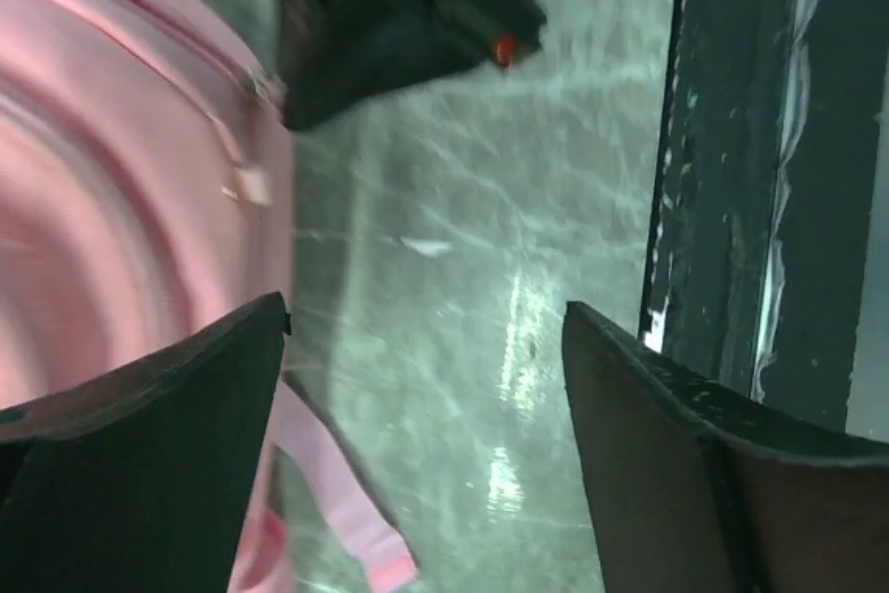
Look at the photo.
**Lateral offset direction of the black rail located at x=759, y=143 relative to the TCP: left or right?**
Right.

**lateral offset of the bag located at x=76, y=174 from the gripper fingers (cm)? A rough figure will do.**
From here, 9 centimetres left.

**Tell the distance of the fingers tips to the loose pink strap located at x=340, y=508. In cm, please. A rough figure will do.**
The loose pink strap located at x=340, y=508 is 21 centimetres away.

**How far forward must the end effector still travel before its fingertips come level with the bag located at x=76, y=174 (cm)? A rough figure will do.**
3 centimetres from the fingertips.

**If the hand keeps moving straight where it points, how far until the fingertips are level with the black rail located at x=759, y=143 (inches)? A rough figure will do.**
6 inches along the approach axis.

